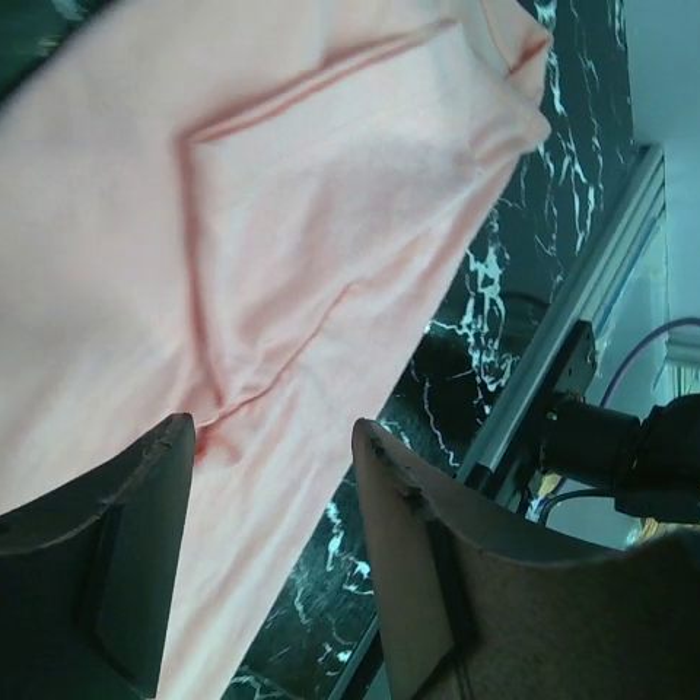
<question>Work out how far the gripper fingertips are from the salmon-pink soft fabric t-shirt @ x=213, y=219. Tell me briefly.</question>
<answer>8.7 centimeters in a straight line.</answer>
